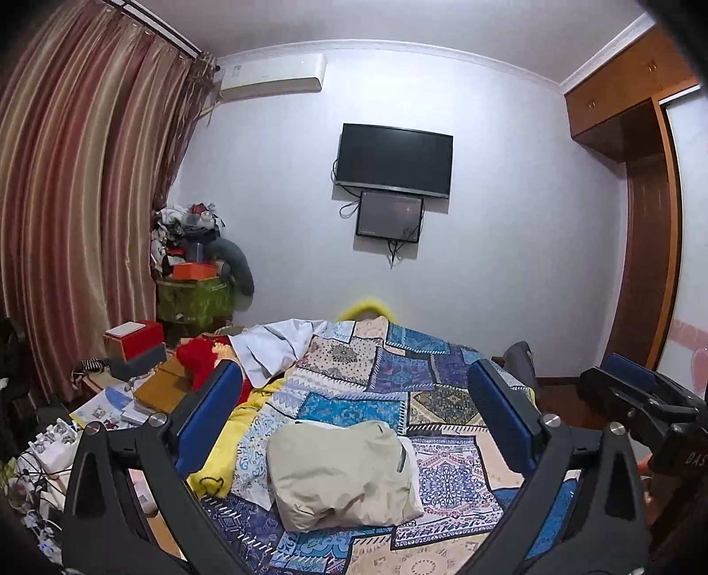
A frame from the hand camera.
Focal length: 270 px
Input: Distance of the surface at (253, 240) from the lens, in m? Tell me briefly.
Output: I'd estimate 1.81 meters.
Input: Which sits closer to the camera, the surface at (324, 93) or the surface at (366, 457), in this frame? Tell me briefly.
Output: It looks like the surface at (366, 457) is nearer.
Input: If I'm looking through this camera, how far away is the surface at (226, 497), in m? Tell me briefly.
Output: 0.31 meters or so.
Input: What is the distance between the camera and the surface at (139, 400), in m? Tell me briefly.
Output: That's 0.54 meters.
Input: Can you estimate how far the surface at (182, 239) is from the surface at (324, 93), in m? Tell me briefly.
Output: Approximately 1.42 meters.
Input: How far is the surface at (182, 239) from where the picture was taken, in m? Tell me briefly.
Output: Close to 1.55 meters.
Input: How far are the surface at (282, 316) and the surface at (139, 400) from each other, in m? Tell me briefly.
Output: About 1.35 meters apart.
